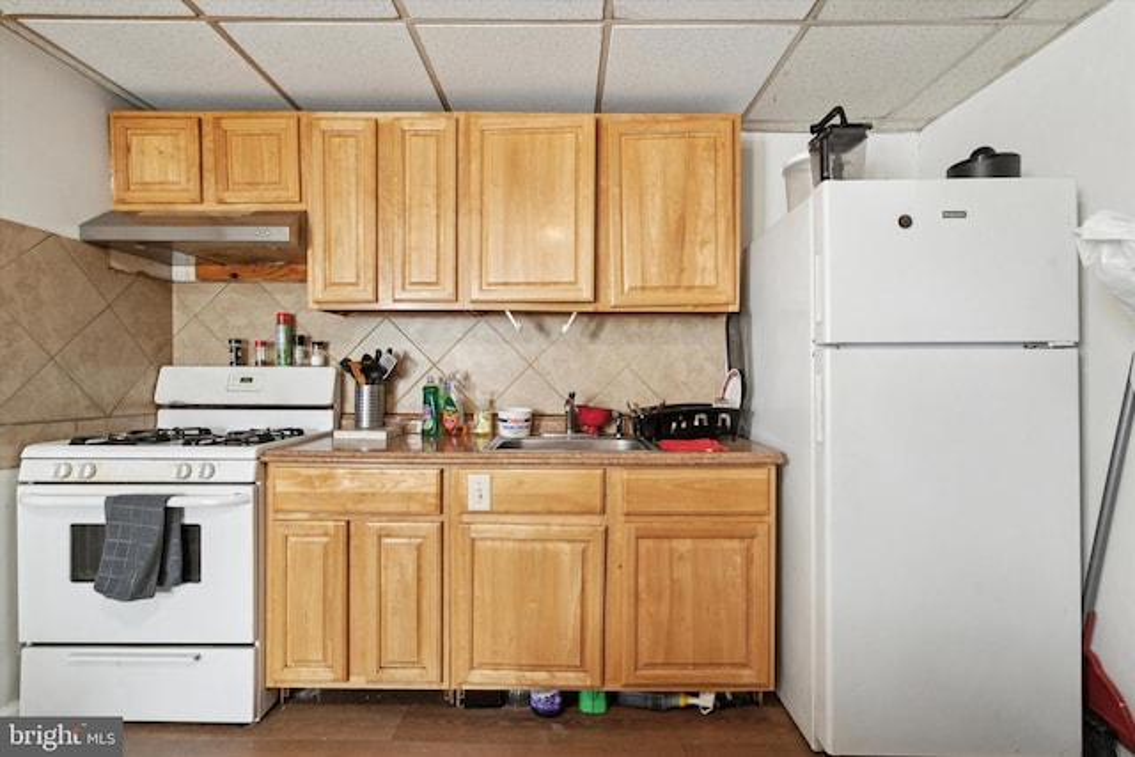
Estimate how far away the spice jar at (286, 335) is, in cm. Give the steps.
Edge pixels: (285, 311), (284, 365)
Actual size: about 23.4 cm
Apparent size = sqrt((285 - 284)^2 + (365 - 311)^2) = 54 px
Focal length: about 560 px
Depth = focal length * actual size / apparent size = 560 * 23.4 / 54 = 242.7 cm
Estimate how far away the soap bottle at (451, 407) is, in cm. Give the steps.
Edge pixels: (453, 380), (452, 435)
Actual size: about 23.6 cm
Apparent size = sqrt((453 - 452)^2 + (435 - 380)^2) = 55 px
Depth = focal length * actual size / apparent size = 560 * 23.6 / 55 = 240.3 cm
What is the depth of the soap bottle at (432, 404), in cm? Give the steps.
Edge pixels: (432, 378), (431, 437)
Actual size: about 25.0 cm
Apparent size = sqrt((432 - 431)^2 + (437 - 378)^2) = 59 px
Depth = focal length * actual size / apparent size = 560 * 25.0 / 59 = 237.3 cm
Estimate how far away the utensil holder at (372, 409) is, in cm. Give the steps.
Edge pixels: (370, 383), (370, 429)
Actual size: about 19.3 cm
Apparent size = 429 - 383 = 46 px
Depth = focal length * actual size / apparent size = 560 * 19.3 / 46 = 235.0 cm
